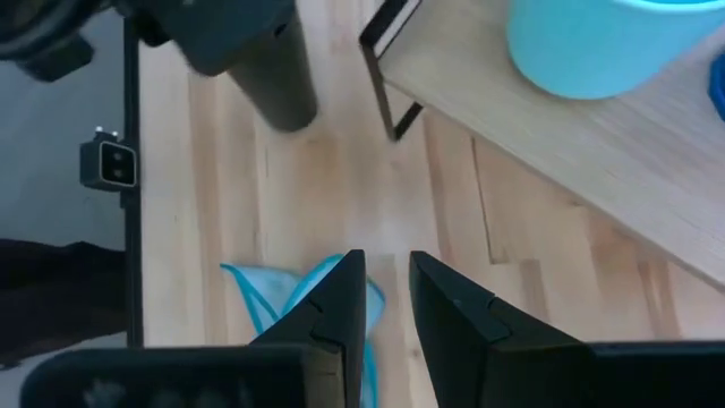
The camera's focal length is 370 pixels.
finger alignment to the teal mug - right 8.5 cm, then up 6.4 cm
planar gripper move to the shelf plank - right 13.5 cm, then up 1.4 cm
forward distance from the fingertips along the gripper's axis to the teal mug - 6.9 cm
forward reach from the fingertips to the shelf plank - 10.0 cm
